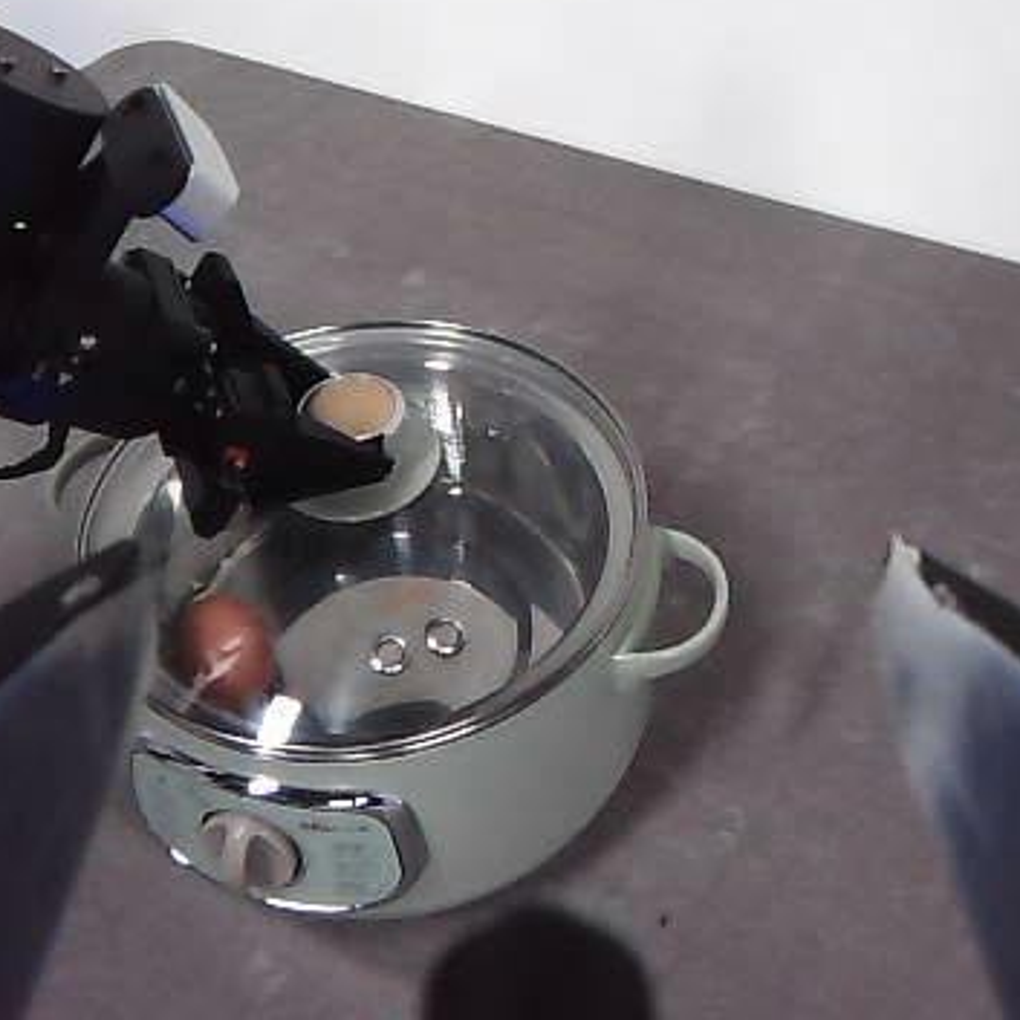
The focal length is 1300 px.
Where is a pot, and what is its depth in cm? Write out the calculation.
Pixel: (495, 804)
Endpoints: (131, 800), (634, 445)
Apparent size = √((634 - 131)² + (800 - 445)²) = 616 px
Actual size ≈ 24.8 cm
Distance = focal length · actual size / apparent size = 1300 · 24.8 / 616 = 52.3 cm
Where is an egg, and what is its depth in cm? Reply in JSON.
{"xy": [229, 640], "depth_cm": 58.6}
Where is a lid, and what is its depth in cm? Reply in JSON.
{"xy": [510, 472], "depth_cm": 62.3}
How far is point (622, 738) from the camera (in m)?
0.548
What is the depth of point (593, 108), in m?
0.995
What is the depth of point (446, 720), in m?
0.469
